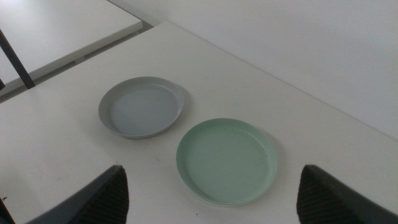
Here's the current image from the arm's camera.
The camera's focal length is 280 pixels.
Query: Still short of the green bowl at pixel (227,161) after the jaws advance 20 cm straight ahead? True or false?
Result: True
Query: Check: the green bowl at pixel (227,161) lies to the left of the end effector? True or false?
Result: False
